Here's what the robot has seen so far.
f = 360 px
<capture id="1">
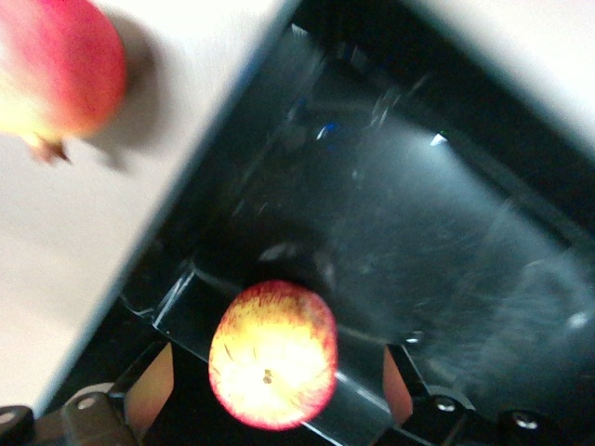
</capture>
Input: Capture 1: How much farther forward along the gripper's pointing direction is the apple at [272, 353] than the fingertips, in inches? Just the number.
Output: 0.3
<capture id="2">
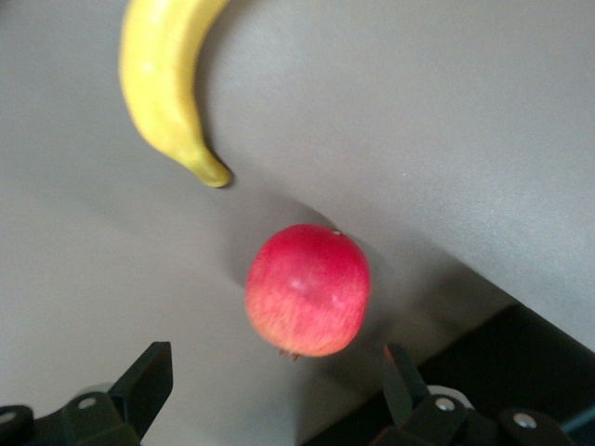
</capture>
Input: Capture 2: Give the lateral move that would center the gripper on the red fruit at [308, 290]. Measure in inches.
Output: right: 0.6
